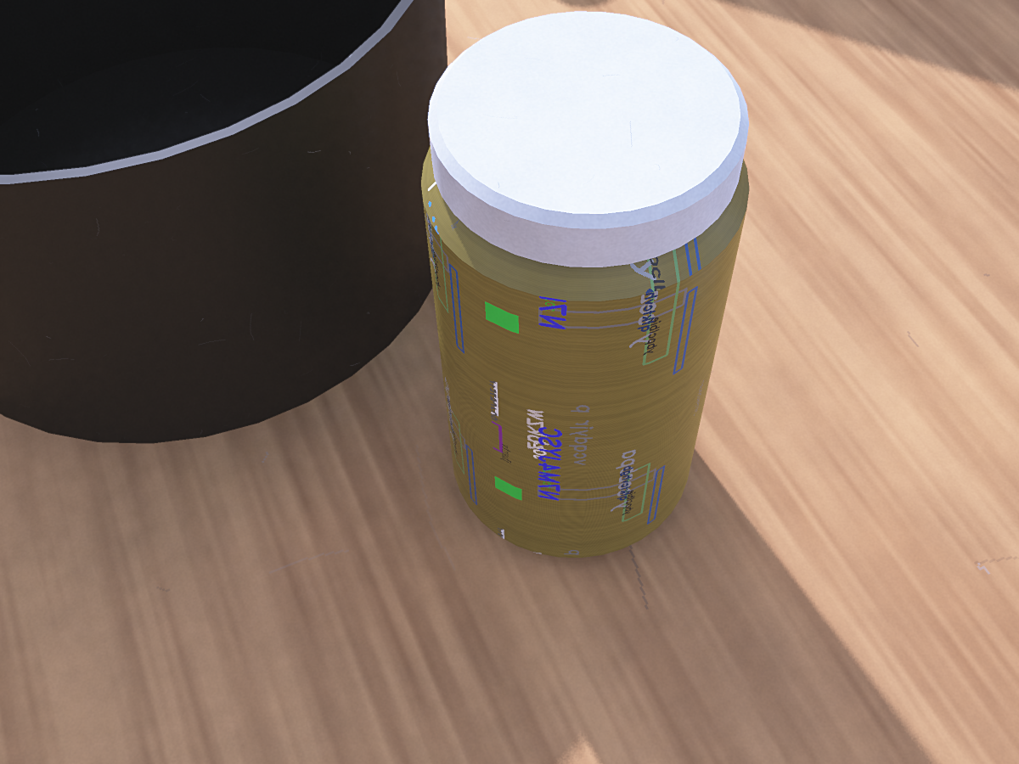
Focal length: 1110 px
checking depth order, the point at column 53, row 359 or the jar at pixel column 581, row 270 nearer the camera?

The jar at pixel column 581, row 270.

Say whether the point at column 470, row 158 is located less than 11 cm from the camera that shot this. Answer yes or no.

No.

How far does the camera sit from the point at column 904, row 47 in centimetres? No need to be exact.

Approx. 46 cm.

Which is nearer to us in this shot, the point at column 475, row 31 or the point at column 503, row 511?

The point at column 503, row 511.

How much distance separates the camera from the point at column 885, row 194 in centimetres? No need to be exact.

Approx. 41 cm.

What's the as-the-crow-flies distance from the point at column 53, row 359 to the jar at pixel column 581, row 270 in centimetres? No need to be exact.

Approx. 17 cm.

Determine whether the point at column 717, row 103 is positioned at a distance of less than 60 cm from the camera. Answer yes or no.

Yes.

